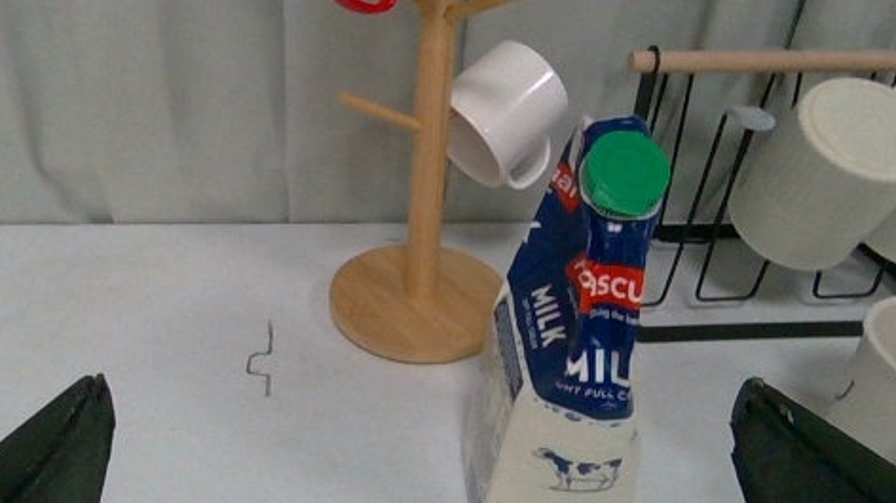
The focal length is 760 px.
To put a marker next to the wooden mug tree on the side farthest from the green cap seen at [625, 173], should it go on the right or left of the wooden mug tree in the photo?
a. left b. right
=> a
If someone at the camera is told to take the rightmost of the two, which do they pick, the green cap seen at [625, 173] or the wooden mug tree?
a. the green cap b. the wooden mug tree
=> a
